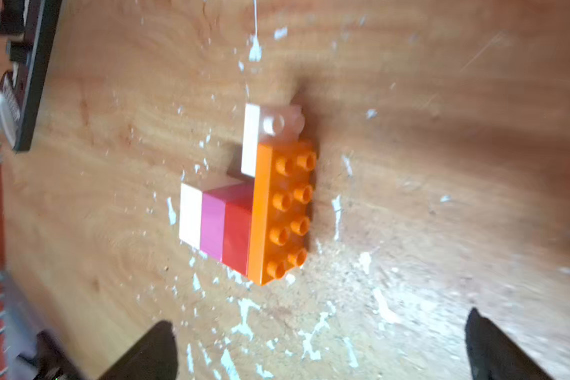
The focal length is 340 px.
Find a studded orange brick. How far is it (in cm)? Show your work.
Position in the image: (283, 161)
Edges: (275, 278), (288, 143)
Size in pixels = √((288 - 275)² + (278 - 143)²) = 136 px
Actual size ≈ 6.0 cm
Depth = focal length · actual size / size in pixels = 340 · 6.0 / 136 = 15.0 cm
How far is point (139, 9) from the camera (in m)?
0.271
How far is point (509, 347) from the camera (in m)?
0.079
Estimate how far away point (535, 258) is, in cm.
12.2
